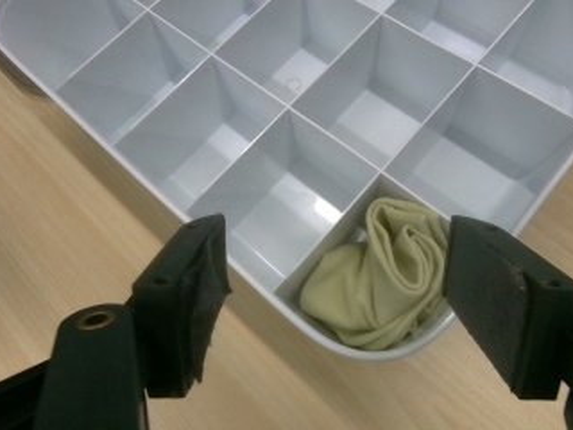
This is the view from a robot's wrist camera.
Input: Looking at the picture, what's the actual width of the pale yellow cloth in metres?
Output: 0.054 m
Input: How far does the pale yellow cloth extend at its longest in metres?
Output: 0.078 m
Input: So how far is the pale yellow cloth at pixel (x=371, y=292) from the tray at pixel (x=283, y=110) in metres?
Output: 0.104 m
